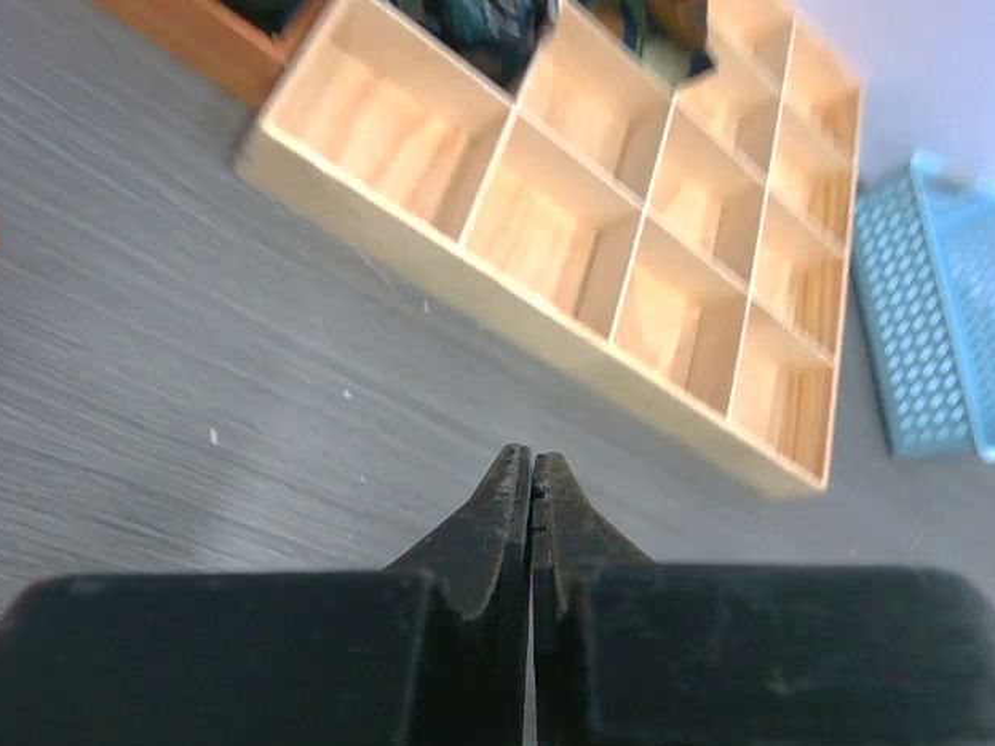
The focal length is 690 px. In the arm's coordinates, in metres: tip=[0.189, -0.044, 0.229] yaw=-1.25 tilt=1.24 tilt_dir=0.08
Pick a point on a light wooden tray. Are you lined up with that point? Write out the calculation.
Light wooden tray: at (617, 214)
Going straight down, the gripper lands at: (265, 536)
Error right in the picture ≈ 0.199 m
Error up in the picture ≈ 0.221 m
Picture right, in the arm's axes = (cos(yaw), sin(yaw)) = (cos(-1.25), sin(-1.25)) = (0.315, -0.949)
Picture up, in the arm's axes = (-sin(yaw), cos(yaw)) = (0.949, 0.315)
Move = error right · picture right + error up · picture up = 0.199 · (0.315, -0.949) + 0.221 · (0.949, 0.315) = (0.272, -0.119) m
Goal = tip + move = (0.189, -0.044) + (0.272, -0.119) = (0.461, -0.163) m
Length of the move = √(0.272² + (-0.119)²) = 0.297 m
Lined up (within 0.02 m)? 0.297 ≥ 0.02, so no
